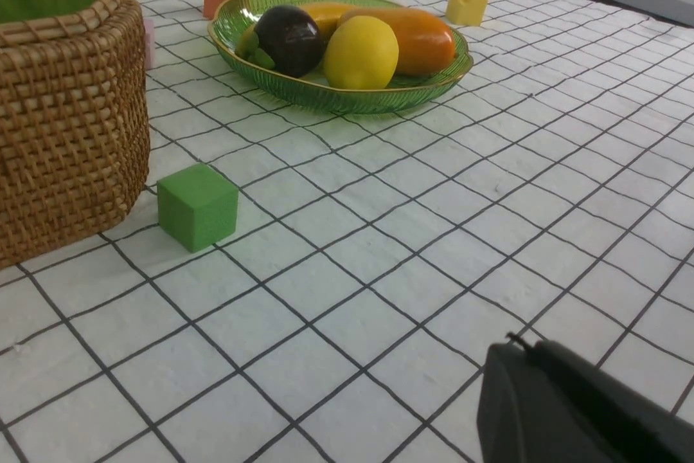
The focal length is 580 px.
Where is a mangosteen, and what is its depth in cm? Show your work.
Position in the image: (281, 44)
Edge pixels: (253, 25), (322, 56)
Apparent size = sqrt((322 - 253)**2 + (56 - 25)**2) = 76 px
True size ~ 6.7 cm
Distance = focal length * true size / apparent size = 580 * 6.7 / 76 = 51.1 cm
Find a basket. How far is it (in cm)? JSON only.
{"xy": [15, 119], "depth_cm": 27.9}
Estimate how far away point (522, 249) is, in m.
0.40
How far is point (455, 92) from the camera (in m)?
0.59
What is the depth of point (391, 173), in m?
0.46
